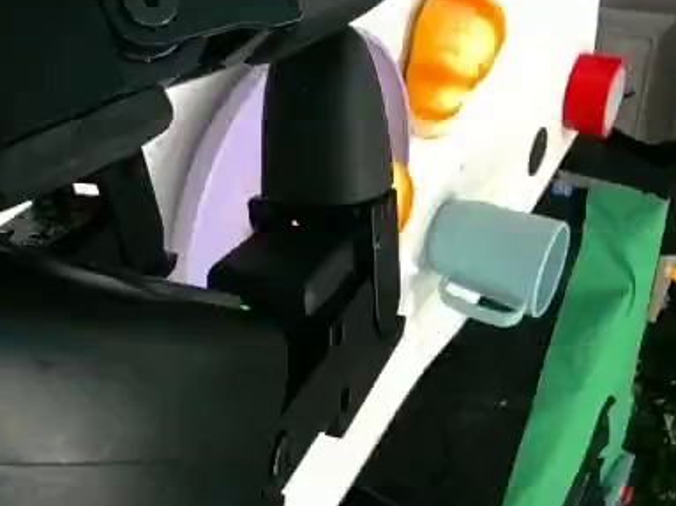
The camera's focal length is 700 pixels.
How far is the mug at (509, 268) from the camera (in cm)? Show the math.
Physical size ≈ 11.2 cm
Opposite edges: (426, 247), (557, 281)
Size in the image = sqrt((557 - 426)^2 + (281 - 247)^2) = 135 px
Distance = focal length * physical size / size in the image = 700 * 11.2 / 135 = 58.1 cm
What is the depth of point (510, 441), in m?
0.89
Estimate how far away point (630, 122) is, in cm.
212.0
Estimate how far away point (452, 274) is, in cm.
55.6
